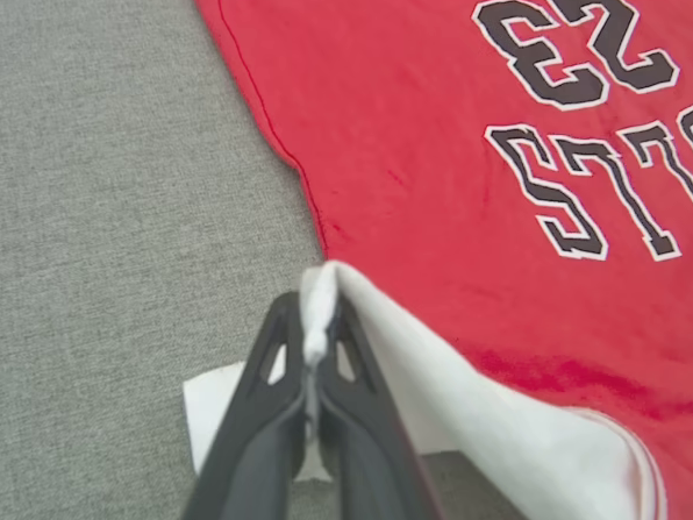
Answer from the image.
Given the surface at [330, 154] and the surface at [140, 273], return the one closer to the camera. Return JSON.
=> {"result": "surface at [140, 273]"}
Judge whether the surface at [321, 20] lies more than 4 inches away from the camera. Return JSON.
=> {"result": true}
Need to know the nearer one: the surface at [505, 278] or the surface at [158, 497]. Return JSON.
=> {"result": "surface at [158, 497]"}
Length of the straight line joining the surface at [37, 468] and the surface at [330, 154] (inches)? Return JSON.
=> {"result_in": 5.8}
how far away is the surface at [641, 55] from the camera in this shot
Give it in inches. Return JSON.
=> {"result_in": 10.8}
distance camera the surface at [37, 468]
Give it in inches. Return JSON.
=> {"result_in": 6.0}
